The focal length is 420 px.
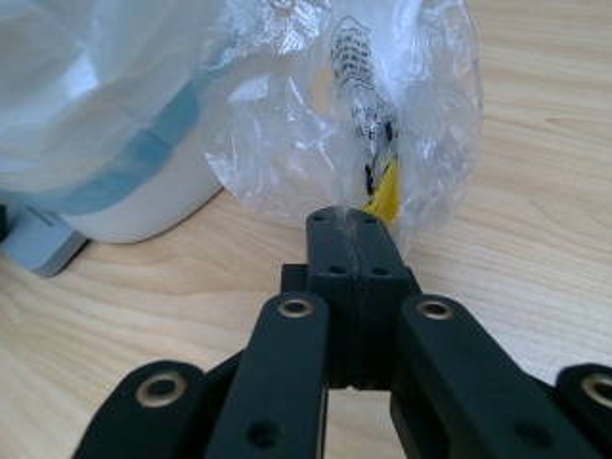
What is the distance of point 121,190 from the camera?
0.651 ft

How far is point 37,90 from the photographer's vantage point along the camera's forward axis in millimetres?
145

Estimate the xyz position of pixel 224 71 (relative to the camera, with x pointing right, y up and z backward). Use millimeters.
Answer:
(-30, 59, -155)

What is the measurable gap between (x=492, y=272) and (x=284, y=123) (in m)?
0.12

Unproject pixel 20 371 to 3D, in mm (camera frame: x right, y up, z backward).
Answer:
(-140, -70, -203)

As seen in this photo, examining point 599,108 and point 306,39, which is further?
point 599,108

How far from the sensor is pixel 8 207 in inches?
10.22

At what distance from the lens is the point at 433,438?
0.219ft

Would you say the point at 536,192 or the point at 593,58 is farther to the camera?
the point at 593,58

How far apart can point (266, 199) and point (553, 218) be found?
139 mm

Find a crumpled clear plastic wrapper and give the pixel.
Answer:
(341, 113)

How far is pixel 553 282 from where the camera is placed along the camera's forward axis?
0.18 meters

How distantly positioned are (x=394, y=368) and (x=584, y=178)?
0.18 meters

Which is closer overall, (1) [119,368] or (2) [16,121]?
(2) [16,121]

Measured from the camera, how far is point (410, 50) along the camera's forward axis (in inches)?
5.12

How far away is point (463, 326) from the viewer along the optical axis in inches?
2.76

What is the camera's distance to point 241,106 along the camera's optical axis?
0.15 meters

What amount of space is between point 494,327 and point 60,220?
0.767 feet
